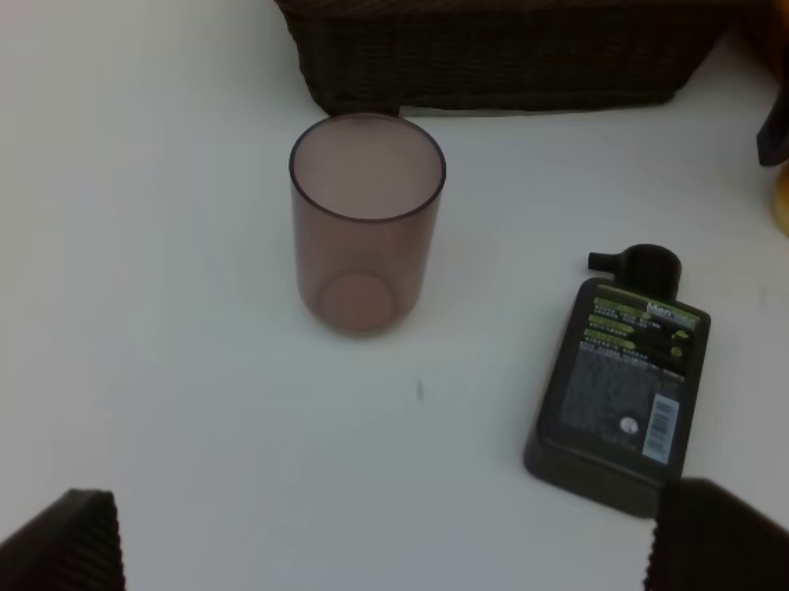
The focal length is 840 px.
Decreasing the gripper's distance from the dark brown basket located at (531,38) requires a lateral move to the right.
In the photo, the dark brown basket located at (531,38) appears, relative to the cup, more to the right.
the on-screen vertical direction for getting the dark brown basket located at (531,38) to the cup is down
